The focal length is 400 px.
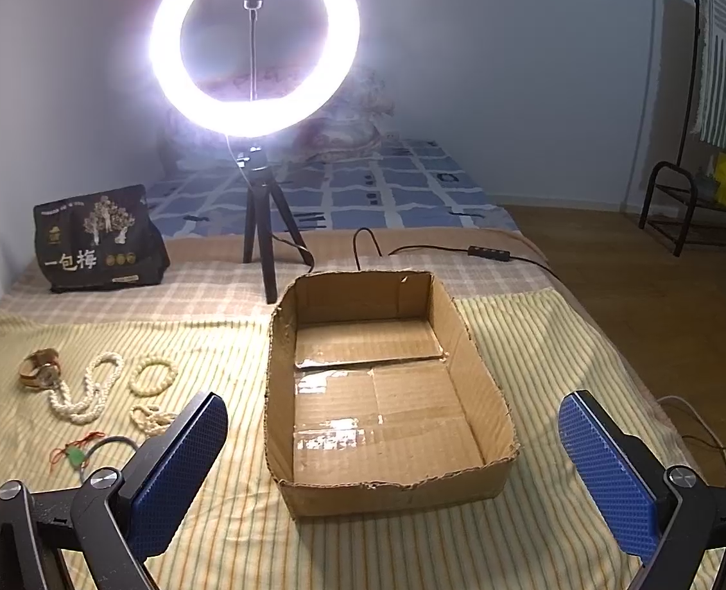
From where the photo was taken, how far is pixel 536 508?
0.25 meters

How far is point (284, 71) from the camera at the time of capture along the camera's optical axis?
0.42 metres

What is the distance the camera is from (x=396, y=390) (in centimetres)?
37.0

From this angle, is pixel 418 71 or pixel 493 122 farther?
pixel 493 122

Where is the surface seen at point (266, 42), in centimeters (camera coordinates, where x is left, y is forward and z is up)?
(12.3, 39.7, 30.2)

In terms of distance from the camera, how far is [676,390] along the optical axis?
2.442 feet

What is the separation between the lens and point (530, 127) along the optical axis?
1613 millimetres

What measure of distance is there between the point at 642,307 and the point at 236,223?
48.32 inches

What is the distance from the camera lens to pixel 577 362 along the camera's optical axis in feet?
1.27

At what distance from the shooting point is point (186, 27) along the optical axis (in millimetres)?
367

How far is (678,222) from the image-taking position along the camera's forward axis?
1651 mm

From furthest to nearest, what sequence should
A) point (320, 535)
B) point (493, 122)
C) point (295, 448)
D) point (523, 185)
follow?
point (523, 185), point (493, 122), point (295, 448), point (320, 535)

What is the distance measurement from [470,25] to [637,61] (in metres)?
0.91

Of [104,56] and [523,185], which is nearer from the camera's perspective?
[104,56]

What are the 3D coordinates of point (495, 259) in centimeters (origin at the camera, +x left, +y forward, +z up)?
(-21.1, 60.5, 5.6)

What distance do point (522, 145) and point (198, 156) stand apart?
1.42m

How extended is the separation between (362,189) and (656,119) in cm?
176.7

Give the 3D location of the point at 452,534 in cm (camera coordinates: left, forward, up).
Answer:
(-6.1, 24.4, -17.4)

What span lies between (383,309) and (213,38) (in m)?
0.40

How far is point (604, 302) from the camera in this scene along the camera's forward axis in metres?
1.10

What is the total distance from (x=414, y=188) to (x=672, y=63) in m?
1.79

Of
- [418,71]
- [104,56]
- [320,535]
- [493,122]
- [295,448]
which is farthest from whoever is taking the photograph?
[493,122]

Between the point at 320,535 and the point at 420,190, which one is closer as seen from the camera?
the point at 320,535
